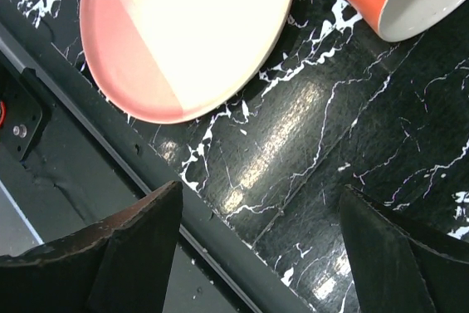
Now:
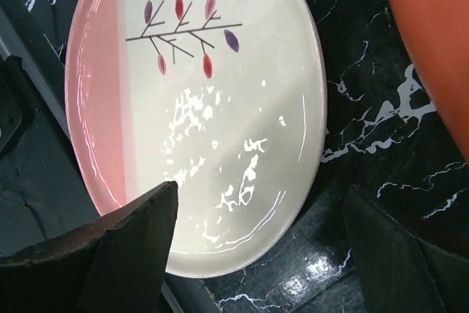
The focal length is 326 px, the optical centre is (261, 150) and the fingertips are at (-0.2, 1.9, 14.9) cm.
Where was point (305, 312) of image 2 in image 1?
[294, 205]
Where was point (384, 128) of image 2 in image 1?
[328, 41]
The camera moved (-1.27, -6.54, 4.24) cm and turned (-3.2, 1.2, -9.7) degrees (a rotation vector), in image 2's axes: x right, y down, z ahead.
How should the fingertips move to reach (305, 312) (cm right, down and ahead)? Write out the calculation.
In image 1: (294, 205)
Lens distortion: small
Corrected for the turn = (294, 205) rotated by (3.2, -1.2, 9.7) degrees = (279, 191)
Shift in y = 191 - 312 = -121 px
Pixels from centre = 191 - 150 = 41 px
Depth = (focal length * move down - pixels from centre * move ahead) / shift = (326 * (-6.54) - 41 * 4.24) / (-121) = (-2132.04 - 173.84) / (-121) = -2305.88 / (-121) = 19.1 cm
Right of the camera = (x - centre x) * depth / focal length = (305 - 261) * 19.1 / 326 = 2.6 cm
Down from the camera = (y - centre y) * depth / focal length = (312 - 150) * 19.1 / 326 = 9.5 cm
From the fingertips = (right, down, depth) - fingertips = (2.6, 9.5, 19.1) - (-0.2, 1.9, 14.9) = (2.8, 7.6, 4.2) cm
Is that point where the fingertips would close? no
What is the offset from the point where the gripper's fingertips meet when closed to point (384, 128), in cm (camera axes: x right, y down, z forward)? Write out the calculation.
In image 1: (328, 41)
Lens distortion: small
Corrected for the turn = (328, 41) rotated by (3.2, -1.2, 9.7) degrees = (341, 34)
Shift in y = 34 - 128 = -94 px
Pixels from centre = 34 - 150 = -116 px
Depth = (focal length * move down - pixels from centre * move ahead) / shift = (326 * (-6.54) - (-116) * 4.24) / (-94) = (-2132.04 - (-491.84)) / (-94) = -1640.2 / (-94) = 17.4 cm
Right of the camera = (x - centre x) * depth / focal length = (384 - 261) * 17.4 / 326 = 6.6 cm
Down from the camera = (y - centre y) * depth / focal length = (128 - 150) * 17.4 / 326 = -1.2 cm
From the fingertips = (right, down, depth) - fingertips = (6.6, -1.2, 17.4) - (-0.2, 1.9, 14.9) = (6.8, -3.1, 2.5) cm
Is that point where the fingertips would close? no
